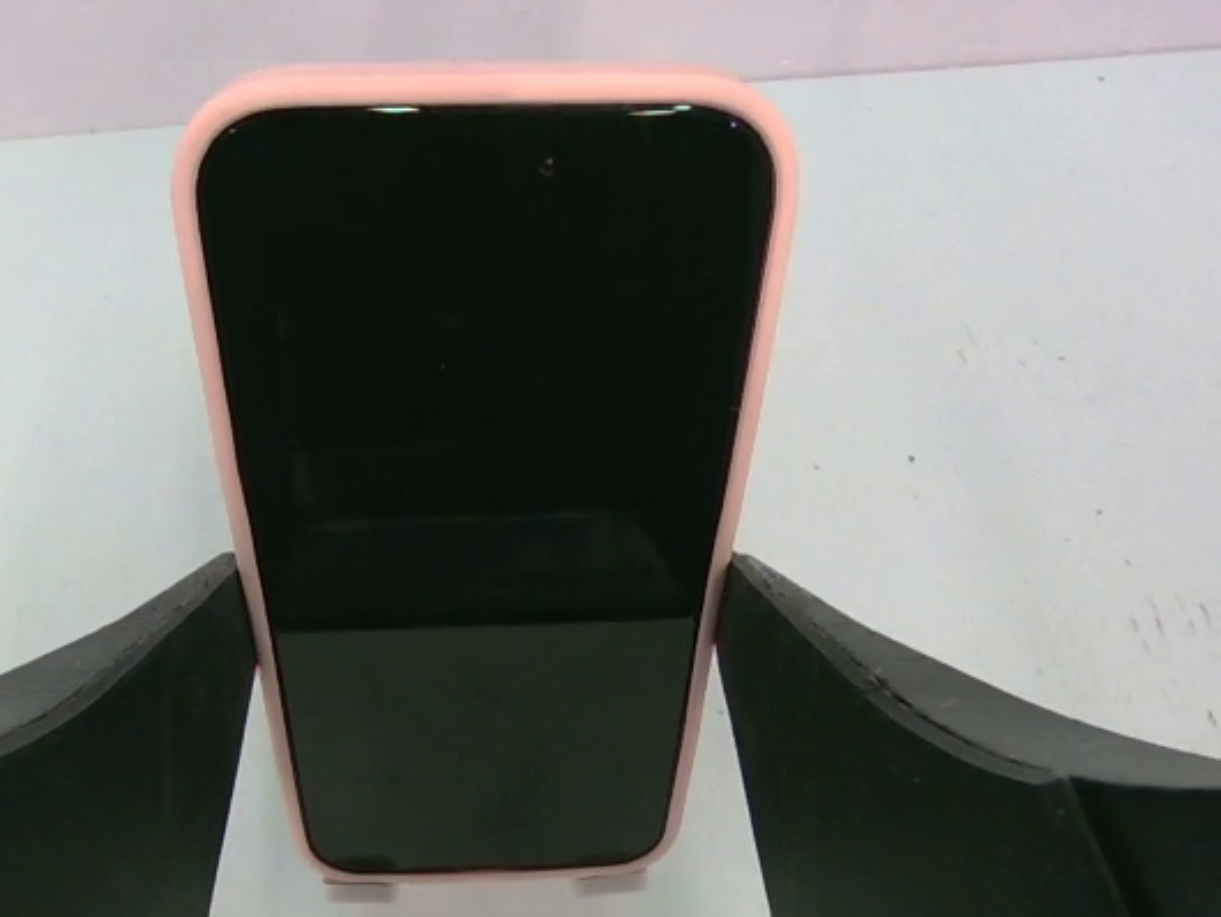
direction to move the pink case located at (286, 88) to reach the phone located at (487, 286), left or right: right
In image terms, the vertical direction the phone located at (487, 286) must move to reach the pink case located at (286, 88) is up.
